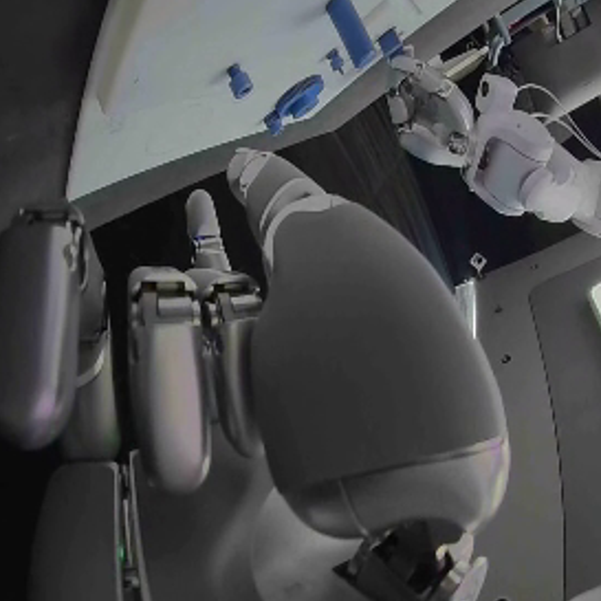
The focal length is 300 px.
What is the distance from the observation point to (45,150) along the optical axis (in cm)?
11.7

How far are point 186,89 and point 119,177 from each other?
4.39 inches

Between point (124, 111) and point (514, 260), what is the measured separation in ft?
14.325

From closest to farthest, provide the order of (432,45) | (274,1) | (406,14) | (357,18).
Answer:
1. (274,1)
2. (357,18)
3. (406,14)
4. (432,45)

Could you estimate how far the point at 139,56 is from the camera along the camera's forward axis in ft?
0.287

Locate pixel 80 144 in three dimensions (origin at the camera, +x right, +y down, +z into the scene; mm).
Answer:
(-127, -68, 130)

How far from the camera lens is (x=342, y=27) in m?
0.137

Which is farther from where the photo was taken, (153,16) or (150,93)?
(150,93)

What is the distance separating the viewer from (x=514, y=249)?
3298 millimetres

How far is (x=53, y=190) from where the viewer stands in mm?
155

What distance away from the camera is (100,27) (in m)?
0.081

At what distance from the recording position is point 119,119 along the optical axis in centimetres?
13.7

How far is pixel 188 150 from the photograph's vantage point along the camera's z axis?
0.826ft

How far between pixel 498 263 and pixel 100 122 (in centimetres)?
434.0

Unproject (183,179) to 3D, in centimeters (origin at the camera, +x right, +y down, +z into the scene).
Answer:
(-15.1, -12.3, 34.8)

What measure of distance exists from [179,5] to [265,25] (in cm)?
6.1

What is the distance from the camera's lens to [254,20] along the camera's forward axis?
11.5 centimetres

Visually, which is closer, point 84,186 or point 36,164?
point 36,164

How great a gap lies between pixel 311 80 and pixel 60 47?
24.3 centimetres

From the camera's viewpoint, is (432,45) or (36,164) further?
(432,45)

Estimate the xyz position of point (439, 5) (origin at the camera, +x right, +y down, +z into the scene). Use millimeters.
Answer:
(168, -263, 248)

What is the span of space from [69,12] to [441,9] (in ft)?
1.287

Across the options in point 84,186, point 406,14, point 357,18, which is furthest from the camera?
point 406,14
